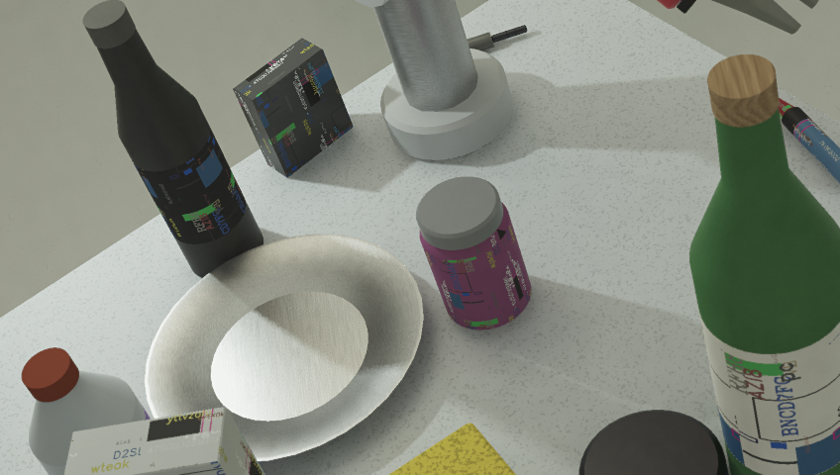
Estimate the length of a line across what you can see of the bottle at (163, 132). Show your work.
True span ≈ 5.8 cm
Edges: (128, 152), (202, 112)
Span in pixels = √((202 - 128)² + (152 - 112)²) = 84 px
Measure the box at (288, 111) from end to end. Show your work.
True span ≈ 7.8 cm
Edges: (254, 137), (334, 78)
Span in pixels = √((334 - 254)² + (137 - 78)²) = 99 px
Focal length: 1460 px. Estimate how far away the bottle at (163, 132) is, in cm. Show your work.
Distance = focal length · true span / span in pixels = 1460 · 5.8 / 84 = 100.8 cm
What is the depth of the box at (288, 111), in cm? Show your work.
Distance = focal length · true span / span in pixels = 1460 · 7.8 / 99 = 115.0 cm
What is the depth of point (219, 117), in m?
2.379
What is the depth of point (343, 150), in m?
1.163
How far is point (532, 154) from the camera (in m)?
1.101
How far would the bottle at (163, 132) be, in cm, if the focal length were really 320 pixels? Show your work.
Distance = focal length · true span / span in pixels = 320 · 5.8 / 84 = 22.1 cm
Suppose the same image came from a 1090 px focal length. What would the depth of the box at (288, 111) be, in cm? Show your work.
Distance = focal length · true span / span in pixels = 1090 · 7.8 / 99 = 85.9 cm
